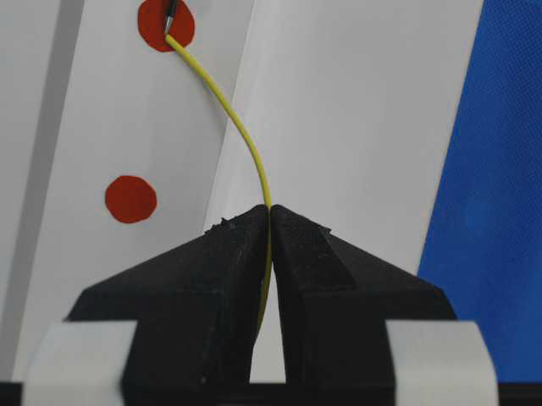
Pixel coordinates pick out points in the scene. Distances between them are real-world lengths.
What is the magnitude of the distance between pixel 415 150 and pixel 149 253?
0.110 m

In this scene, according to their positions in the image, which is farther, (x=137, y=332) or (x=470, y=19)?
(x=470, y=19)

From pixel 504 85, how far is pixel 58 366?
20.3 cm

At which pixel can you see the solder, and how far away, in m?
(171, 38), 0.166 m

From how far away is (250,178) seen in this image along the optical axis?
207mm

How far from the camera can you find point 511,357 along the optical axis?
0.226m

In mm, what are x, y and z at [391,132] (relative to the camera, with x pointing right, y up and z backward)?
(51, 26, -211)

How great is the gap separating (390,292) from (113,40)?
0.127m

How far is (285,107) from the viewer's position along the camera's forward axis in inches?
8.12

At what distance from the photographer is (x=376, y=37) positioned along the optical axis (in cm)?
20.7

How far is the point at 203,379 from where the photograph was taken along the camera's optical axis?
6.4 centimetres

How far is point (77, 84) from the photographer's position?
169mm

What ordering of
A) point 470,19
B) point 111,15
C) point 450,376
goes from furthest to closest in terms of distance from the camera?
point 470,19 → point 111,15 → point 450,376

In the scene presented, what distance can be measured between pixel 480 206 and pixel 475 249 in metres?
0.018

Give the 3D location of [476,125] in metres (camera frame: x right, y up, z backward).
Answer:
(0.086, 0.030, -0.215)

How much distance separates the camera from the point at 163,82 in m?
0.170

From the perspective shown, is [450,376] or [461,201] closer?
[450,376]

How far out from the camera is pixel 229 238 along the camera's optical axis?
11.6cm
